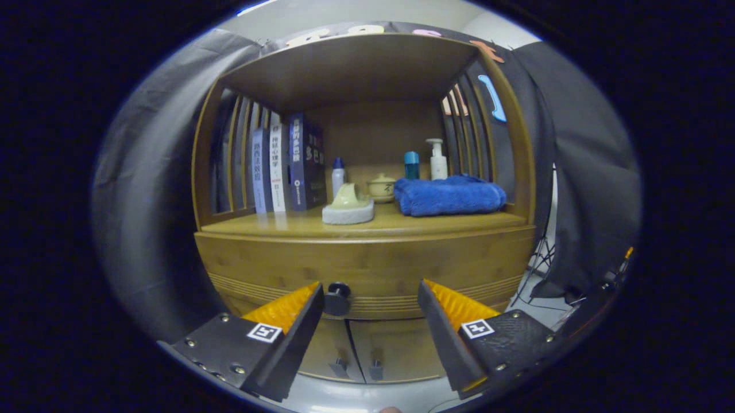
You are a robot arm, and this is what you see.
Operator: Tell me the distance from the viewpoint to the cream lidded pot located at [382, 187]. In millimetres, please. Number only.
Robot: 447
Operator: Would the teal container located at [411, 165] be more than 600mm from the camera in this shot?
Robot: No.
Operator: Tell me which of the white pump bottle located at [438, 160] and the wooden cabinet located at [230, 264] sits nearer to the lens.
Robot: wooden cabinet
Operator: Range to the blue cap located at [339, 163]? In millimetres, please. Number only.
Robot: 464
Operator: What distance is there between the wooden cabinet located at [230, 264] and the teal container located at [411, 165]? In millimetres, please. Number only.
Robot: 454
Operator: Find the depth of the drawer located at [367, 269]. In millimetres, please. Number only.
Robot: 204
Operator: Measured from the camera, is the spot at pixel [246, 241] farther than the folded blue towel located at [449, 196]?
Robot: No.
